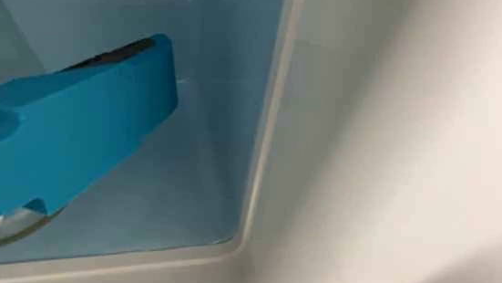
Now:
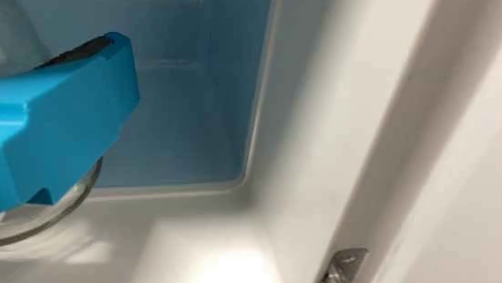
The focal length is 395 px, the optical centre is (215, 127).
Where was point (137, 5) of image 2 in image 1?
[114, 11]
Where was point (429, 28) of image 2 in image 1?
out of view
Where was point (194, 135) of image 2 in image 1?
[181, 174]
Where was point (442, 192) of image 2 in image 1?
out of view
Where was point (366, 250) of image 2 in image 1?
out of view
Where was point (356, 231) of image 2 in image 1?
out of view
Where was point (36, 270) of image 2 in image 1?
out of view
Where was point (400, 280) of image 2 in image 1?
out of view
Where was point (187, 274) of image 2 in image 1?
out of view
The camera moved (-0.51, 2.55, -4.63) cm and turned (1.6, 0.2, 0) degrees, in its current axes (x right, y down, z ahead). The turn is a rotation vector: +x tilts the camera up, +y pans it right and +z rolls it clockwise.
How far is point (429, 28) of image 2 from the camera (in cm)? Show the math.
In image 1: out of view, so can't triangulate
Estimated depth ≈ 8.6 cm
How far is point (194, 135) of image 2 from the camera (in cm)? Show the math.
In image 1: (181, 174)
Lens distortion: small
With the camera's turn undone = (181, 174) rotated by (-1.6, -0.2, 0) degrees = (179, 185)
Disparity in y = 185 − 135 = 50 px
Pixels from centre = 185 − 127 = 58 px
Depth = (focal length × move down − pixels from centre × move ahead) / disparity = (395 × 2.55 − 58 × (-4.63)) / 50 = (1007.25 − (-268.54)) / 50 = 1275.79 / 50 = 25.5 cm
